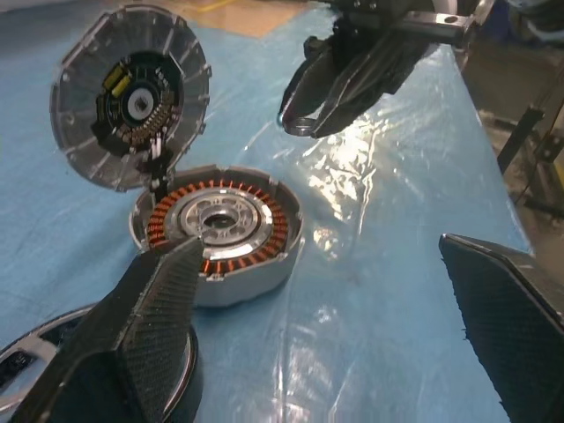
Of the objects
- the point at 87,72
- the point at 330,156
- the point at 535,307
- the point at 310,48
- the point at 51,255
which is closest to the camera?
the point at 535,307

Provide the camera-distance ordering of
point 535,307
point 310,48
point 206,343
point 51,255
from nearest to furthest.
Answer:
point 535,307
point 206,343
point 51,255
point 310,48

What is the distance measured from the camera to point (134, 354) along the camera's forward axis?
6.2 cm

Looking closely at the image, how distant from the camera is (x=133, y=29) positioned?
0.154 metres

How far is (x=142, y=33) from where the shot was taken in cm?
15.9

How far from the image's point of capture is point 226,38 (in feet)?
1.866

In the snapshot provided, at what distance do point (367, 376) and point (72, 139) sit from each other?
17.2 cm

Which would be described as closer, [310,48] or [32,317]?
[32,317]

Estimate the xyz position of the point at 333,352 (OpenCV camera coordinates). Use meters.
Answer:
(0.025, 0.067, 0.169)

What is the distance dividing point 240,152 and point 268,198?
0.104 meters

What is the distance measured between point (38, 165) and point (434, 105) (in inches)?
17.38

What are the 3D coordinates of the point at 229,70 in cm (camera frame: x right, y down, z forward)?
(-7.1, -19.0, 45.7)

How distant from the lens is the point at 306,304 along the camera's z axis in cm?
19.0

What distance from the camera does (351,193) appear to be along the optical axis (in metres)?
0.275

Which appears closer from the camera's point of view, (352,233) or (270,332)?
(270,332)

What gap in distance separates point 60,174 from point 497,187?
35.5 cm

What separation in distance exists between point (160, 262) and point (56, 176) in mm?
222

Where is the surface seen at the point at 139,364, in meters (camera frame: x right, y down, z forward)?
(-0.026, 0.028, 0.064)

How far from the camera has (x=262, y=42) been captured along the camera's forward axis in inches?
22.73

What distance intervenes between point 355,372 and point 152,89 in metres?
0.174

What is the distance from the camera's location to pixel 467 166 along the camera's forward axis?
32.9 cm

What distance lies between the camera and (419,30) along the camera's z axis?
0.595 ft

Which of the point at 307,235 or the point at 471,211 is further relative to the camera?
the point at 471,211
